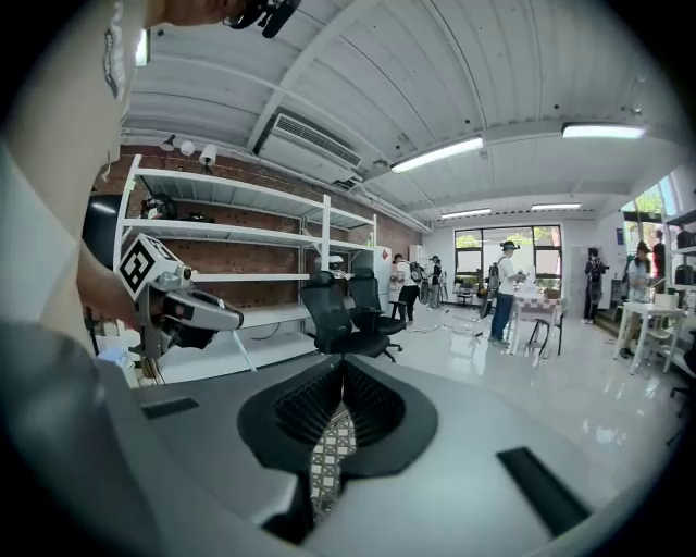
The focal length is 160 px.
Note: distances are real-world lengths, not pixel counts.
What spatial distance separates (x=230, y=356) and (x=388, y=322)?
6.126 ft

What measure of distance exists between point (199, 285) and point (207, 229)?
0.85 m

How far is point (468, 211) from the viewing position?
11.004 ft

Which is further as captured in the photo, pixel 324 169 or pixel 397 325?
pixel 324 169

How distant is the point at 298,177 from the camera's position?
7.633 ft

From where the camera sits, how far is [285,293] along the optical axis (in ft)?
7.48

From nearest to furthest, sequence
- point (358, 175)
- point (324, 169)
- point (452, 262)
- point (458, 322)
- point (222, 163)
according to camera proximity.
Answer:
point (222, 163)
point (324, 169)
point (358, 175)
point (458, 322)
point (452, 262)

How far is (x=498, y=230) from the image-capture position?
3764 millimetres

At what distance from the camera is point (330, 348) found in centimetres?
121.8

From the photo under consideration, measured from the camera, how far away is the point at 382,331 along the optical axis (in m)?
1.71

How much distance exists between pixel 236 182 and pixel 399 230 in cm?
418.3

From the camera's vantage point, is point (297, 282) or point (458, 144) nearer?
point (458, 144)

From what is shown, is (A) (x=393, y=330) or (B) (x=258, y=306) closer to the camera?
(A) (x=393, y=330)

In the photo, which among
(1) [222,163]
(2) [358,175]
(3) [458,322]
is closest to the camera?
(1) [222,163]

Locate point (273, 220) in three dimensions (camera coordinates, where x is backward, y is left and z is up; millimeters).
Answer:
(-2129, 1026, 777)

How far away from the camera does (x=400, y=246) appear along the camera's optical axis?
15.029 feet

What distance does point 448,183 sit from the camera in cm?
281.9

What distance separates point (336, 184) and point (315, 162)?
733 mm

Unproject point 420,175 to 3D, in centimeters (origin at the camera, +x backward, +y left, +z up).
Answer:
(-271.2, -139.7, 191.1)

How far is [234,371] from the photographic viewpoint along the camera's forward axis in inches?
49.13

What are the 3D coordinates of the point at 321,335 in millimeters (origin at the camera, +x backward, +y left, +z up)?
(-1412, 229, -533)

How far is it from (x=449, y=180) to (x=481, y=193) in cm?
94.6

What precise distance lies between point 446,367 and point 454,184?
3375 mm
